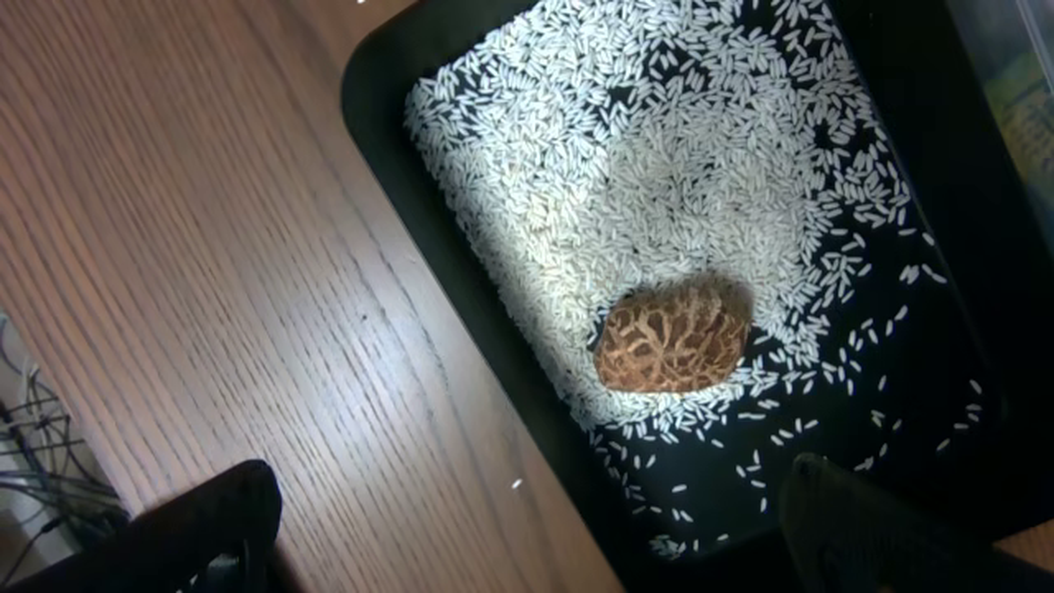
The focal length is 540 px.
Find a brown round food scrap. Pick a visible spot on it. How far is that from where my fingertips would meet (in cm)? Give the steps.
Where the fingertips would meet: at (525, 486), depth ≈ 9.5 cm
Brown round food scrap: at (674, 336), depth ≈ 20.7 cm
Forward = object depth - fingertip depth = 20.7 - 9.5 = 11.2 cm
Right of the fingertips ≈ 5.7 cm
Down from the fingertips ≈ -1.9 cm
Distance = √(forward² + right² + down²) = √(11.2² + 5.7² + (-1.9)²) = 12.7 cm
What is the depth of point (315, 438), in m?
0.255
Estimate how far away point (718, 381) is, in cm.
21.5
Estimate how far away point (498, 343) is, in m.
0.233
